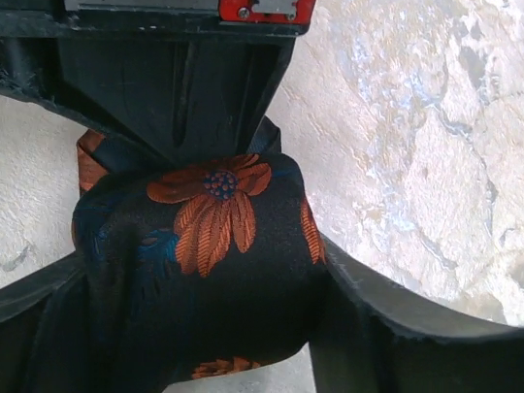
Operator: How far does the fabric near <198, 240> sit from the gripper fingertips? Roughly is fine. Answer in a sentence.
Robot: Measured from the fingertips, the fabric near <198, 240> is 5 cm away.
